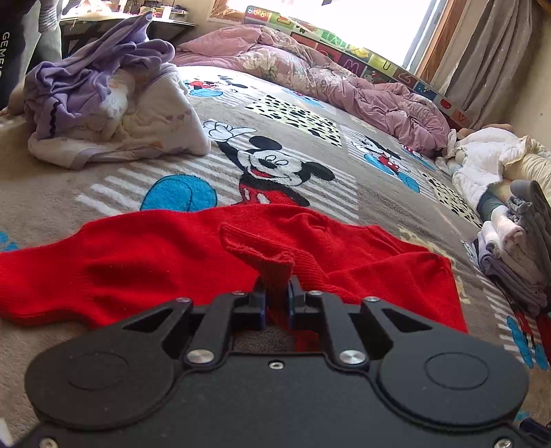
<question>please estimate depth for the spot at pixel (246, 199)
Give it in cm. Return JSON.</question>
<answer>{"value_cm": 29.7}</answer>
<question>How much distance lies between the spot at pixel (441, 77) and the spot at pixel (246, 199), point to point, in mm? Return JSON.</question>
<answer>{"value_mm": 1783}</answer>
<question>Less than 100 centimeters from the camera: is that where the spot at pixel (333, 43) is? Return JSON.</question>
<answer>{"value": false}</answer>
